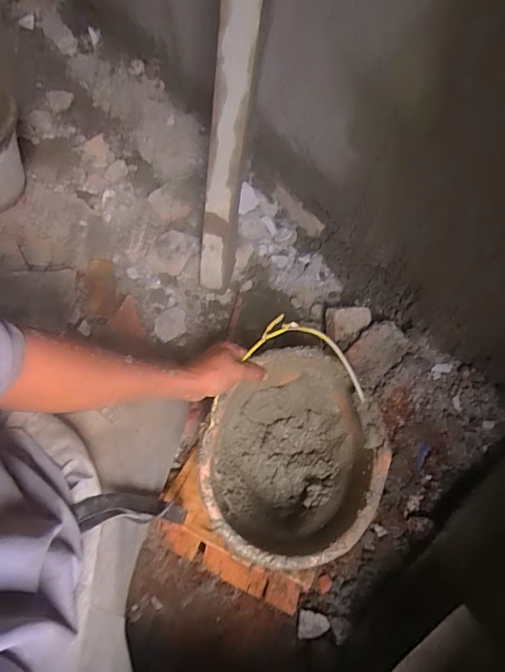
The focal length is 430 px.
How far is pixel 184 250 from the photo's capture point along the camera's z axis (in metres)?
0.90

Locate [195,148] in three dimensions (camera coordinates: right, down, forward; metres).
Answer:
(-0.128, -0.420, 0.970)

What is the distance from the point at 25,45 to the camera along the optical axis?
1062 millimetres

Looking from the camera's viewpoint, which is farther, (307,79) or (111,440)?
(307,79)

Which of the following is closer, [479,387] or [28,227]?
[479,387]

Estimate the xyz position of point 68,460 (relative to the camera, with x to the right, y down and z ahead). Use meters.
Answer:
(-0.212, 0.144, 0.501)

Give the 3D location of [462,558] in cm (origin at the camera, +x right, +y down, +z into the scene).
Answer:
(31.5, 33.5, 65.2)

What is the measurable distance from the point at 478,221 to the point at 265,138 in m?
0.46

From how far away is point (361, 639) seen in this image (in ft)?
2.02

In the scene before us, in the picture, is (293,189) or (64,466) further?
(293,189)

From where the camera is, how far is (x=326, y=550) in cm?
53.1

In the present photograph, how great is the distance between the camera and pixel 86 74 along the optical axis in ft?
3.39

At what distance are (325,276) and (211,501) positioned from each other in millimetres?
537

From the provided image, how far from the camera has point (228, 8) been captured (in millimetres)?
497

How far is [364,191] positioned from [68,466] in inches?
27.63

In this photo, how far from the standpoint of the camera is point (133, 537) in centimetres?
51.0

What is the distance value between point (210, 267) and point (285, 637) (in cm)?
61.5

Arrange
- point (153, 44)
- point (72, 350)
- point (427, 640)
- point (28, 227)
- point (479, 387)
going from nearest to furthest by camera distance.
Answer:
point (72, 350) < point (427, 640) < point (479, 387) < point (28, 227) < point (153, 44)

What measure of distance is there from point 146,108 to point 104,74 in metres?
0.12

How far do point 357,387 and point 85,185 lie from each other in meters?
0.71

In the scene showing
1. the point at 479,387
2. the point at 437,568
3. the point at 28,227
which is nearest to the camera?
the point at 437,568

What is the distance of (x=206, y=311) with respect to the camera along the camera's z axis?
2.906 ft

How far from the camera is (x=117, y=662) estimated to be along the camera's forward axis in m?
0.43
